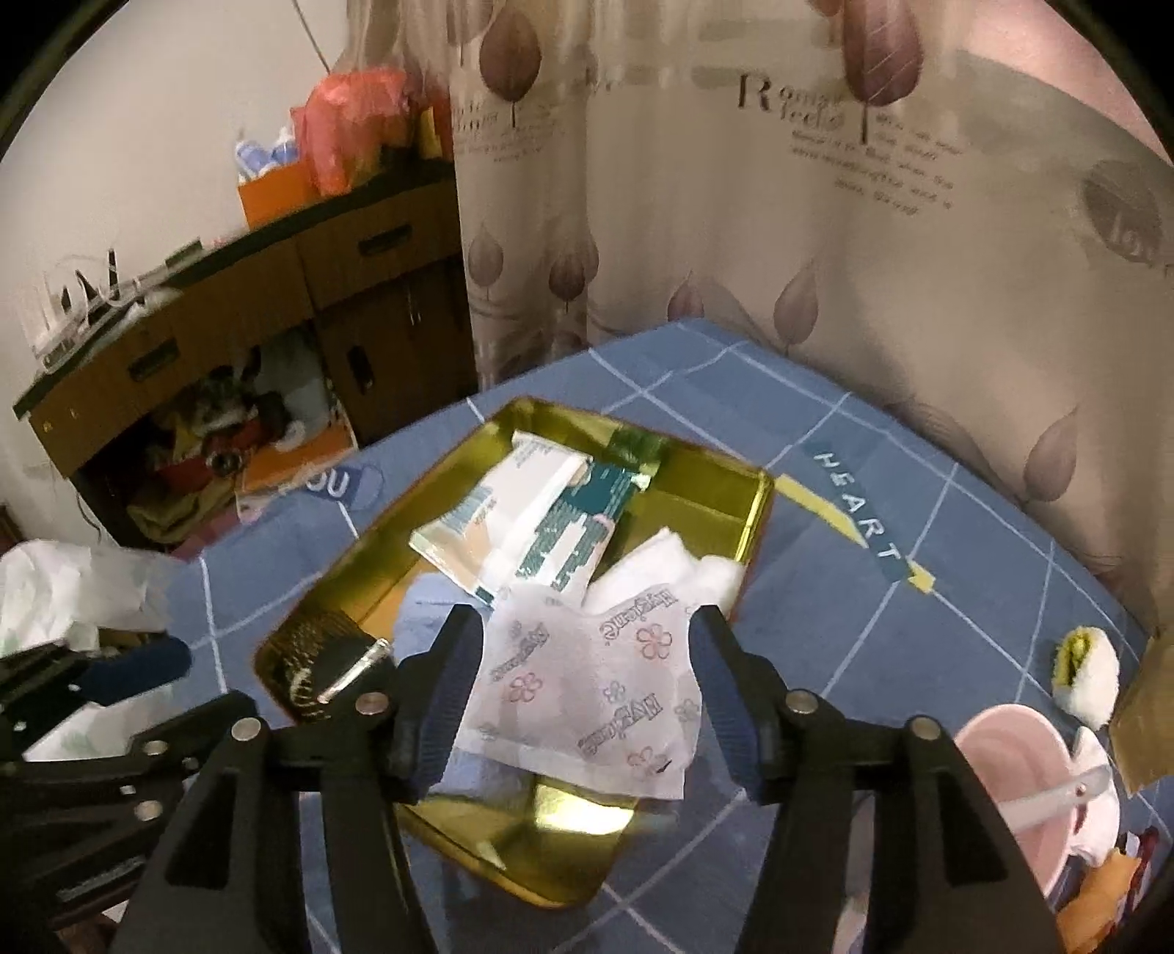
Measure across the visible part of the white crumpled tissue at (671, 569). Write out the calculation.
Real size: about 6.7 cm
Edges: (608, 570), (745, 569)
Size in the image = sqrt((745 - 608)^2 + (570 - 569)^2) = 137 px
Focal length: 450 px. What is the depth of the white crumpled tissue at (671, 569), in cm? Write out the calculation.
Depth = focal length * real size / size in the image = 450 * 6.7 / 137 = 22.0 cm
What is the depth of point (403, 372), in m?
0.789
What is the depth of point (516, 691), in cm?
15.8
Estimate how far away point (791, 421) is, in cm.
34.8
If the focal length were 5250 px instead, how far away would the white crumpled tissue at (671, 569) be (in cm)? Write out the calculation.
Depth = focal length * real size / size in the image = 5250 * 6.7 / 137 = 256.8 cm
